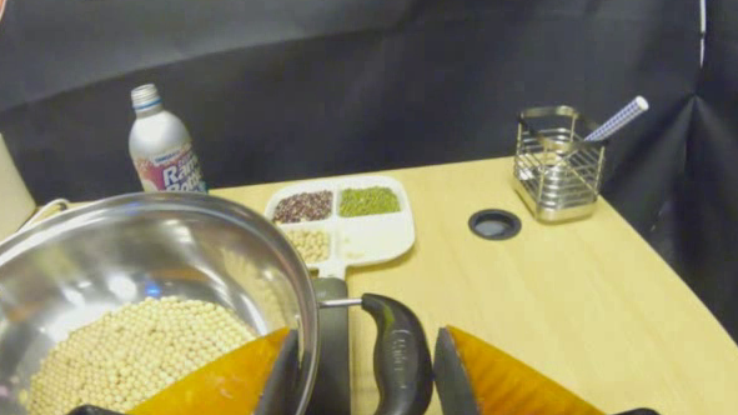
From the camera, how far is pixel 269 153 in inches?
24.70

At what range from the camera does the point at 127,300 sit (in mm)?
254

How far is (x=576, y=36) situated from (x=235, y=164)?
611mm

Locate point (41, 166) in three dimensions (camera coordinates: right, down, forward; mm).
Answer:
(-652, -77, 593)

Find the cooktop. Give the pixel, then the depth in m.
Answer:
[331, 345], 0.235 m

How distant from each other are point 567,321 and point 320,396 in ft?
0.62

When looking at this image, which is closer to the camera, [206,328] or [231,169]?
[206,328]

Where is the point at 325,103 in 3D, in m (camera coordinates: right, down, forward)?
(-0.067, -0.179, 0.586)

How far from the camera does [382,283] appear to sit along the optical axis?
33.8 cm

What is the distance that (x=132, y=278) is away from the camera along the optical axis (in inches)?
10.20

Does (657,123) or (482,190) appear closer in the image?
(482,190)

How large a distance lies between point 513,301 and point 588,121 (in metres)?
0.22

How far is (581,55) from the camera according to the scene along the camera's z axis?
53.8cm

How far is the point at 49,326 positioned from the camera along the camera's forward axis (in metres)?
0.22

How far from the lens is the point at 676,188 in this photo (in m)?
0.67

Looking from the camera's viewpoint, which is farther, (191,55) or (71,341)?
(191,55)

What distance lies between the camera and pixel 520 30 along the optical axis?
523mm

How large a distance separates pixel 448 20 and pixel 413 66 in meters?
0.10
